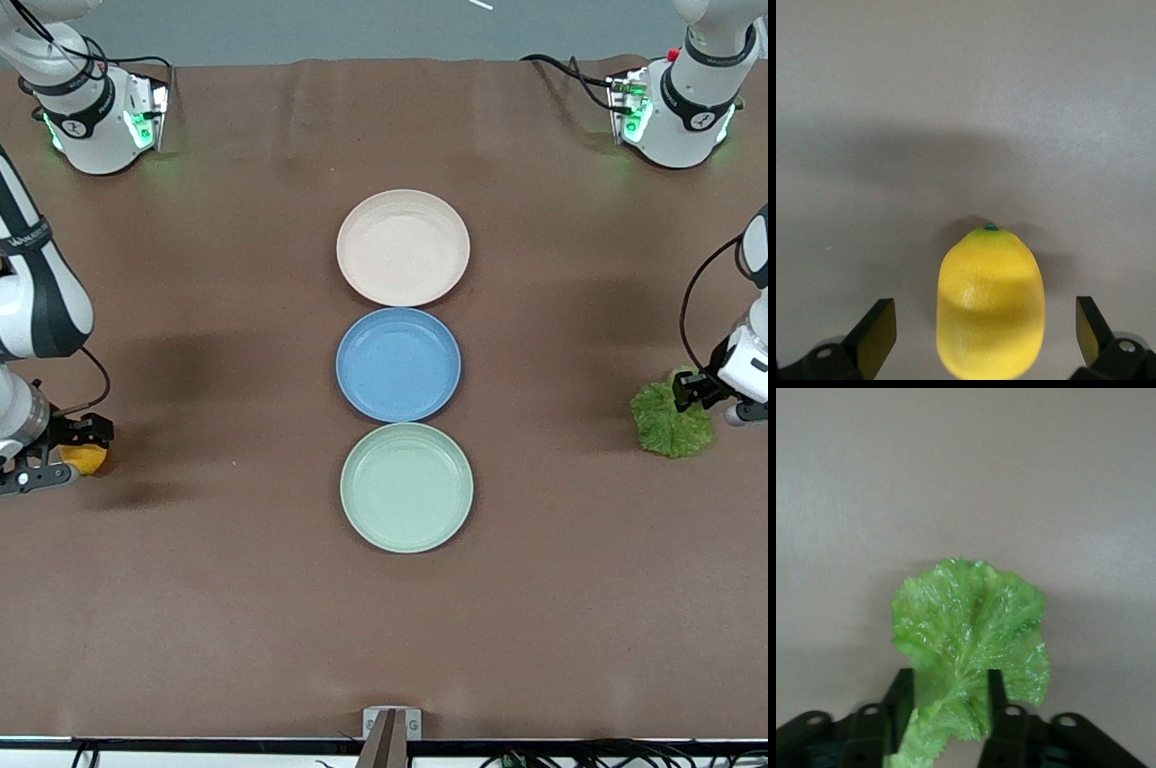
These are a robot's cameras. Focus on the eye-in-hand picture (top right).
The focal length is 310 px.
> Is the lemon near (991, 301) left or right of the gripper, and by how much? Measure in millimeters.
right by 3 mm
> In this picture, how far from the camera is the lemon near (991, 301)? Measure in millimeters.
about 146 mm
